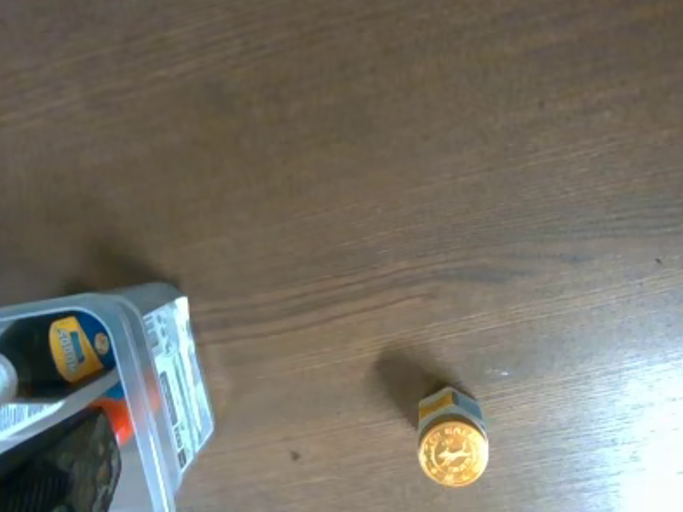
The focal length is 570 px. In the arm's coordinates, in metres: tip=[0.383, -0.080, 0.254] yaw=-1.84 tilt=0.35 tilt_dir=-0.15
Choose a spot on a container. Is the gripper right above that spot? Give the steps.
Container: at (143, 311)
Spot straight below the gripper: (408, 256)
Offset right in the picture ≈ -0.140 m
Offset up in the picture ≈ -0.024 m
Picture right, in the arm's axes = (cos(yaw), sin(yaw)) = (cos(-1.84), sin(-1.84)) = (-0.266, -0.964)
Picture up, in the arm's axes = (-sin(yaw), cos(yaw)) = (0.964, -0.266)
Move = offset right · picture right + offset up · picture up = -0.140 · (-0.266, -0.964) + (-0.024) · (0.964, -0.266) = (0.014, 0.141) m
Goal = tip + move = (0.383, -0.080) + (0.014, 0.141) = (0.397, 0.061) m
Distance to move = √(0.014² + 0.141²) = 0.142 m
Lined up (within 0.02 m)? 0.142 ≥ 0.02, so no
